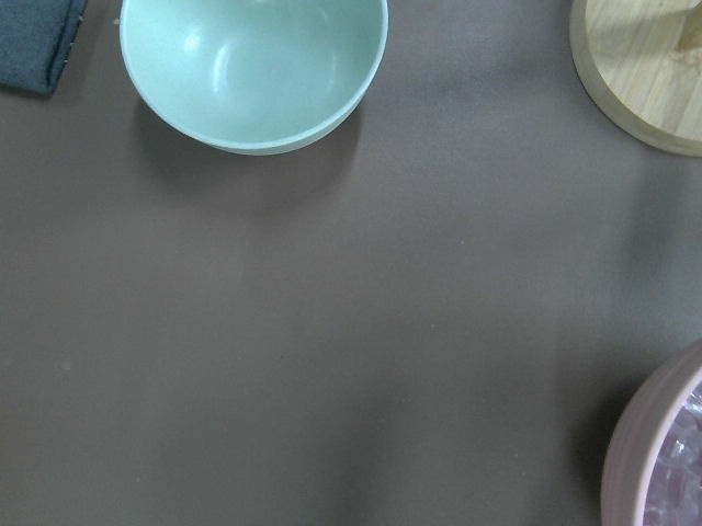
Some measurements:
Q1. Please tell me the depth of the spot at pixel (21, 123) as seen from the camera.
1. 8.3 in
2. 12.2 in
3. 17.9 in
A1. 2

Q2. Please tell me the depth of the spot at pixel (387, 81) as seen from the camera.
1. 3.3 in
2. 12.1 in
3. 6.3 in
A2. 2

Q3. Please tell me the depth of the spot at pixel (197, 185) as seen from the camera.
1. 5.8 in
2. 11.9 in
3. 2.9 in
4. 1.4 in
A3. 2

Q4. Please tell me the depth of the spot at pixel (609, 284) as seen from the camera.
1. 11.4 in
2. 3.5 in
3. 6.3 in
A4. 1

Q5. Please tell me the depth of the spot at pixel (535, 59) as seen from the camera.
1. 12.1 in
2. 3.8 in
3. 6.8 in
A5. 1

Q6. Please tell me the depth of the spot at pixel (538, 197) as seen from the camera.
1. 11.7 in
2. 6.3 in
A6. 1

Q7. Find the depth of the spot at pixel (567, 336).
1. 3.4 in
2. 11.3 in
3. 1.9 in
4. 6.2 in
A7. 2

